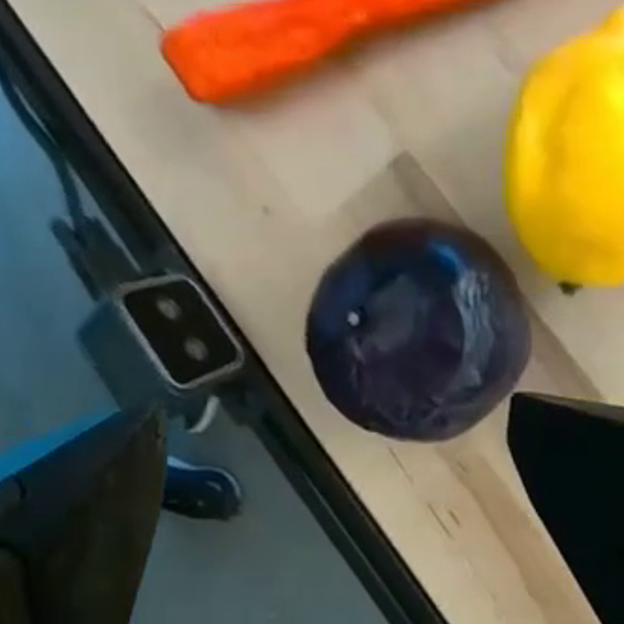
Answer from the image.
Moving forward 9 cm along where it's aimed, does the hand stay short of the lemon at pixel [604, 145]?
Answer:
nope
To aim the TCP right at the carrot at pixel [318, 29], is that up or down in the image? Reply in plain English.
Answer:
Up, as the camera sees it.
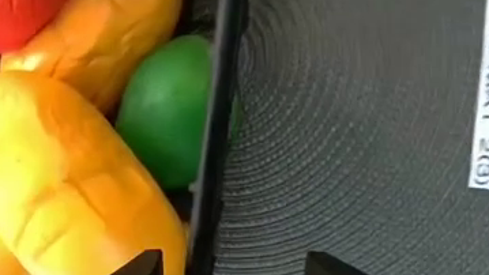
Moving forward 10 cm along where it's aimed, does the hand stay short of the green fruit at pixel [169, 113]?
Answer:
nope
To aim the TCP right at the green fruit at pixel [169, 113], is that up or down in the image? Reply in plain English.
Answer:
Up, as the camera sees it.
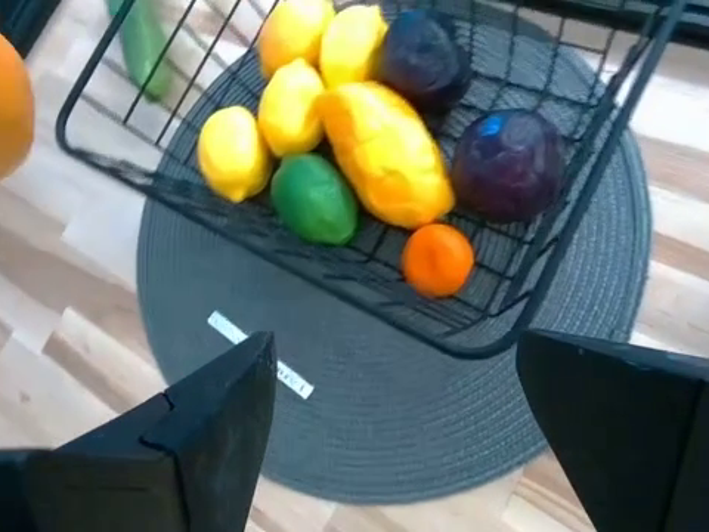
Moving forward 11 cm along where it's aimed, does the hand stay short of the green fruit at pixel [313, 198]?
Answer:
yep
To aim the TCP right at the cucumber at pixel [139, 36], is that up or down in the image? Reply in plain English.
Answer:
Up, as the camera sees it.
